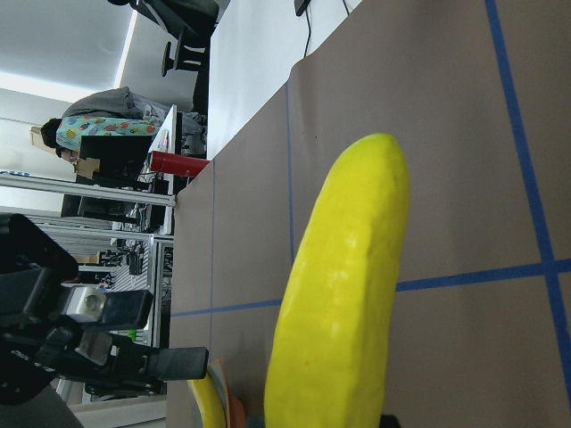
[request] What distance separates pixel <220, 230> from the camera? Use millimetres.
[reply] 1002 millimetres
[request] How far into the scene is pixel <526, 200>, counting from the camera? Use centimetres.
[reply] 34.5 centimetres
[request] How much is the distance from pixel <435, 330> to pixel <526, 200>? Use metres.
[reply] 0.155 metres
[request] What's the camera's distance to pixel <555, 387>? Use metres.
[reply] 0.311 metres
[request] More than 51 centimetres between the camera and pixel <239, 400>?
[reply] yes
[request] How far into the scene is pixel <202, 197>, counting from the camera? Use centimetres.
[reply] 116.4 centimetres
